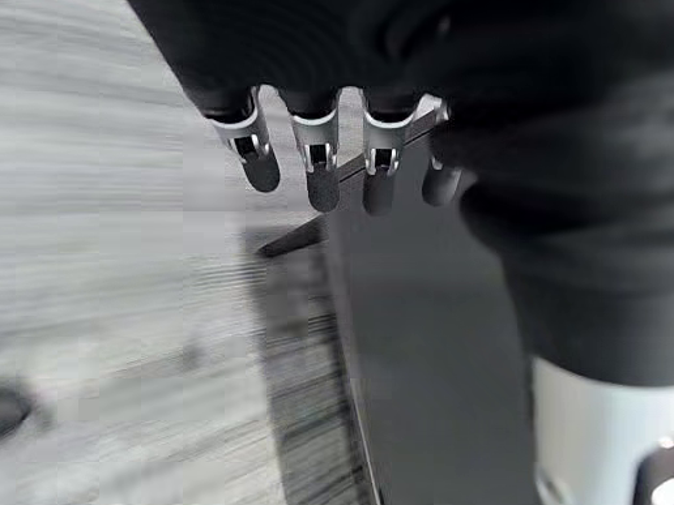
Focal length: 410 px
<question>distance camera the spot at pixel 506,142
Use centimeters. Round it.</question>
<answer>6</answer>
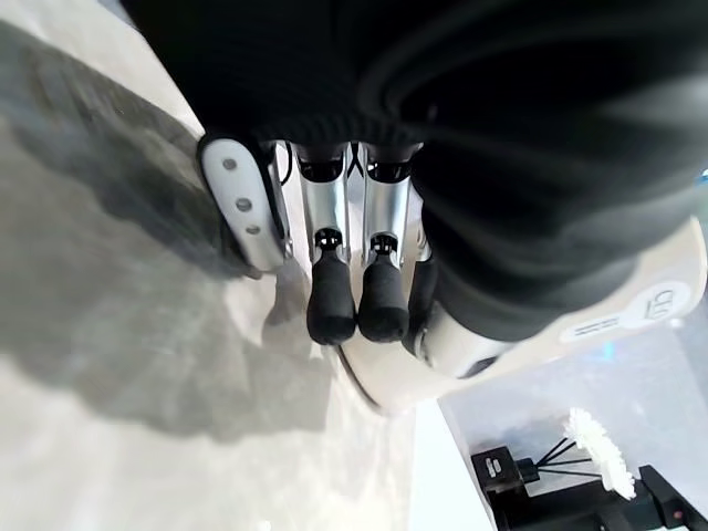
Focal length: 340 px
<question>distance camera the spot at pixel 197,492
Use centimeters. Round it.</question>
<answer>8</answer>
